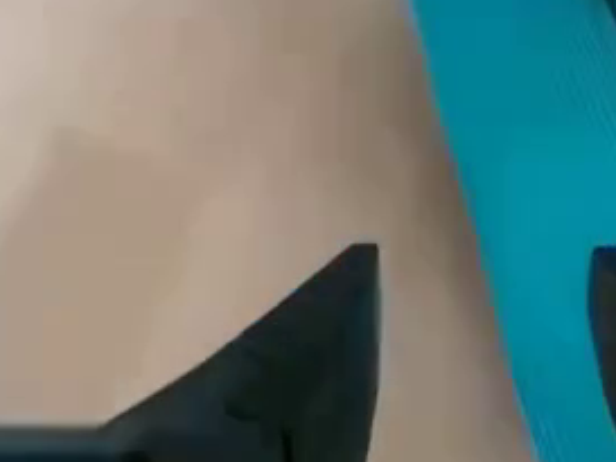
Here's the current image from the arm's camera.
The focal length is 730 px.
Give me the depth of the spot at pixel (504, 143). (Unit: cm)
The camera sees the spot at pixel (504, 143) at a depth of 16.6 centimetres.

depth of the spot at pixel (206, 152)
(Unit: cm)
Along the camera's viewing axis, the spot at pixel (206, 152) is 19.1 centimetres out.

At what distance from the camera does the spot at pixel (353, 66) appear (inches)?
Measured from the camera, the spot at pixel (353, 66) is 7.6 inches away.

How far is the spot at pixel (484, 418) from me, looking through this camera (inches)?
The camera is separated from the spot at pixel (484, 418) by 6.3 inches.

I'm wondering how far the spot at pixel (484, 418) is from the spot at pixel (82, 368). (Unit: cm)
The estimated distance from the spot at pixel (484, 418) to the spot at pixel (82, 368) is 9.0 centimetres.

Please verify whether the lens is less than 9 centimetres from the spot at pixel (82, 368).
no

